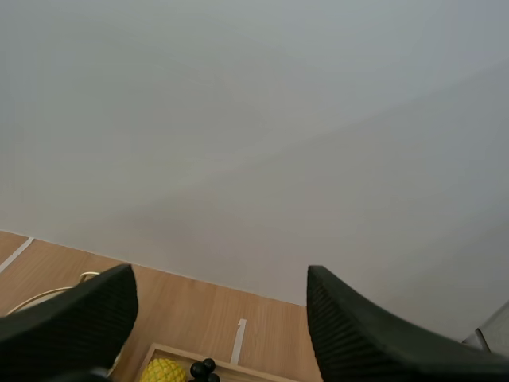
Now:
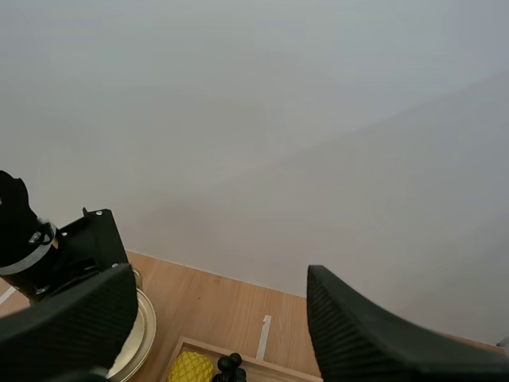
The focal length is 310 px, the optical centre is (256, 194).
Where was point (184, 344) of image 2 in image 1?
[155, 350]
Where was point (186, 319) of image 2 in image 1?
[159, 325]
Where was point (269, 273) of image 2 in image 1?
[244, 276]
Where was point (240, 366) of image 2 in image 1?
[213, 372]
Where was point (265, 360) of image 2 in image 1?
[239, 364]
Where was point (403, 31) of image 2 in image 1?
[373, 36]
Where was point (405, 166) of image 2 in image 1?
[376, 169]
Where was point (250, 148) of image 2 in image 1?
[224, 149]
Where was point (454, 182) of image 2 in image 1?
[423, 185]
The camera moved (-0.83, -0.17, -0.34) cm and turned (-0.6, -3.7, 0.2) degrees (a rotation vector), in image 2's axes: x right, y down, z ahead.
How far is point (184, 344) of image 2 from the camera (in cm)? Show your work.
In image 1: (155, 350)
Lens distortion: small
Corrected for the turn = (155, 350) rotated by (0.6, 3.7, -0.2) degrees = (178, 343)
Shift in x = 178 - 184 = -6 px, too small to triangulate
Estimated depth ≈ 47.8 cm
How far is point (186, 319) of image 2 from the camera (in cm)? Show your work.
In image 1: (159, 325)
Lens distortion: small
Corrected for the turn = (159, 325) rotated by (0.6, 3.7, -0.2) degrees = (181, 319)
Shift in x = 181 - 186 = -5 px, too small to triangulate
Estimated depth ≈ 53.1 cm
